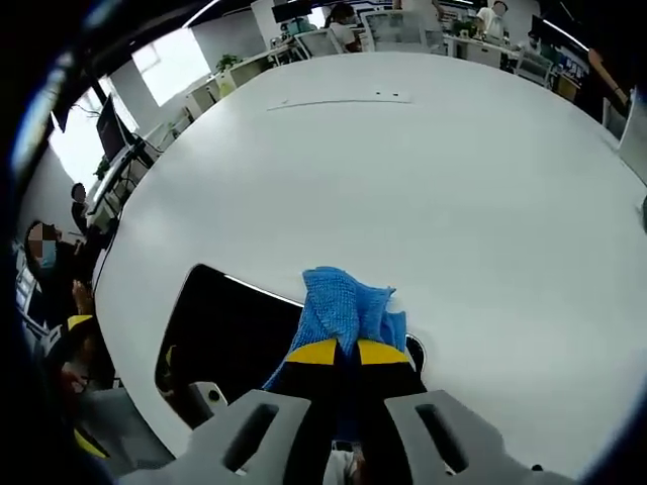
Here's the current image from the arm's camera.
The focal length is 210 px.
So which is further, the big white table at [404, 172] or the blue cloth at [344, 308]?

the big white table

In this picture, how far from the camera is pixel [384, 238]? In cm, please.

16.9 cm

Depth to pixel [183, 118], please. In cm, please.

298.4 cm

